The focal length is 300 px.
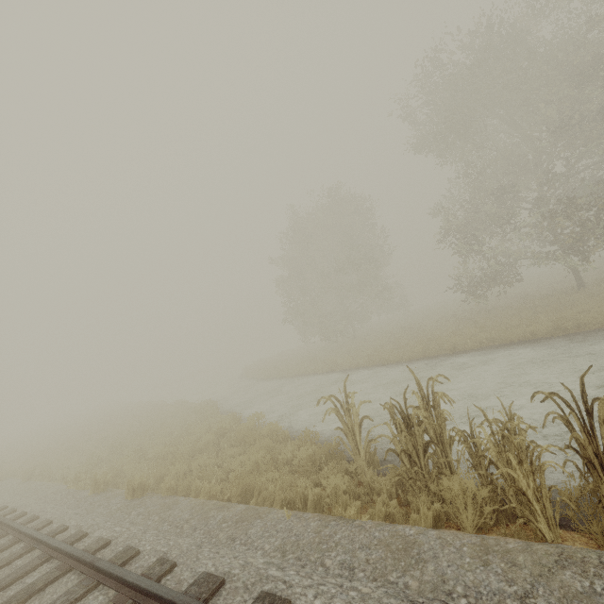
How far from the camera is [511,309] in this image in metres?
18.7

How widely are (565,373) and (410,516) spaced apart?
7.31m

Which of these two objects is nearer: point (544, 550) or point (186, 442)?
point (544, 550)

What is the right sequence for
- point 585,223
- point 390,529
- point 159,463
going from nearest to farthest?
point 390,529
point 159,463
point 585,223

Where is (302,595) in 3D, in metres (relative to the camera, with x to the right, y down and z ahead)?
(0.00, 2.89, 2.97)

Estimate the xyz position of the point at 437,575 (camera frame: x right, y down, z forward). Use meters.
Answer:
(1.31, 2.64, 2.92)

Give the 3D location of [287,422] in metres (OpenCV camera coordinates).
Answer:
(-0.57, 4.65, 11.67)

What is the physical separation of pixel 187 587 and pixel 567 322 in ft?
47.6

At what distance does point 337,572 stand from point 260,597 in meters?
0.85

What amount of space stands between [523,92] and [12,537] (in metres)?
26.4

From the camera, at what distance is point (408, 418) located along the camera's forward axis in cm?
476

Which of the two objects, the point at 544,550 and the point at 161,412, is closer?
the point at 544,550

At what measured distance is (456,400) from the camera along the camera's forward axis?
8.96 m

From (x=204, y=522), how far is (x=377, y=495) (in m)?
2.97

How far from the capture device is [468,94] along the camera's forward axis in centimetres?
1798

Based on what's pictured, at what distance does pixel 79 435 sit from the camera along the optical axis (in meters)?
22.2

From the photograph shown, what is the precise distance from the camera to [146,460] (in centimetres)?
1120

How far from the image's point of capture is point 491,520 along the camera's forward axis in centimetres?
380

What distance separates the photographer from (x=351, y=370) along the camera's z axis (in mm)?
17891

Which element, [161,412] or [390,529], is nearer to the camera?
[390,529]

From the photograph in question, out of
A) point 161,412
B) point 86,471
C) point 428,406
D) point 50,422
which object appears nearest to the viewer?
point 428,406

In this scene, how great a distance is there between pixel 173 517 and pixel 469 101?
24.0 metres

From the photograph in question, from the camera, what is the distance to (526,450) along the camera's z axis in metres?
4.25
